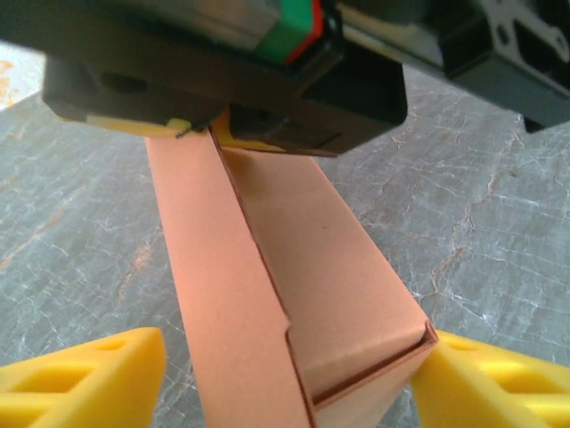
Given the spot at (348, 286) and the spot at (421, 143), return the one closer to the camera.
spot at (348, 286)
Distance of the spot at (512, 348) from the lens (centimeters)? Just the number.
15.4
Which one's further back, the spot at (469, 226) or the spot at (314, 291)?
spot at (469, 226)
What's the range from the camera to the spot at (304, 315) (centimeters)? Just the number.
7.9
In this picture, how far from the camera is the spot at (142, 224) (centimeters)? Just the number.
24.9
